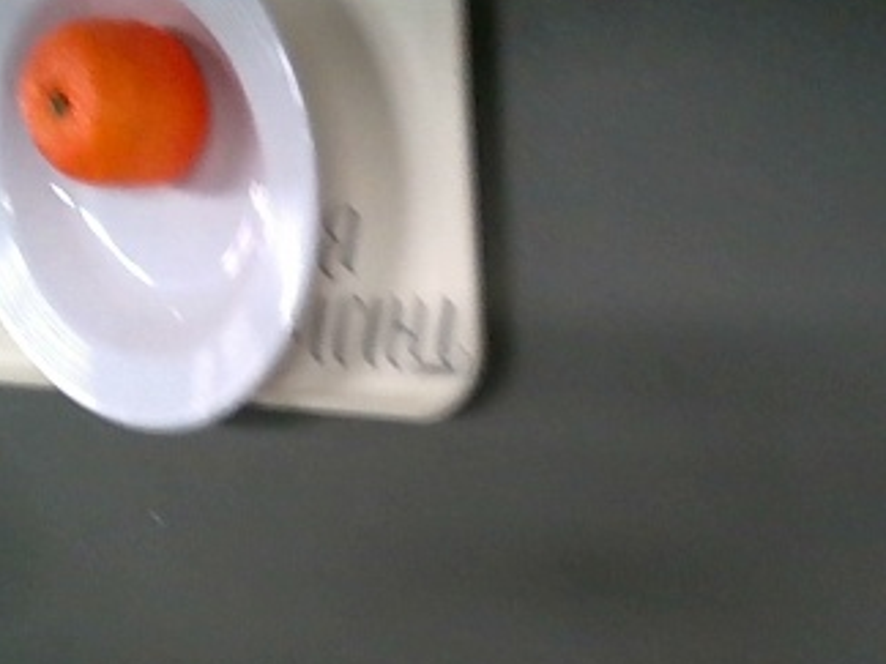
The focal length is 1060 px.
Width-wise, the orange comes in at 8 centimetres.
Seen from the camera, the orange lies at a depth of 42 centimetres.
Measured from the camera, the plate is 49 centimetres away.
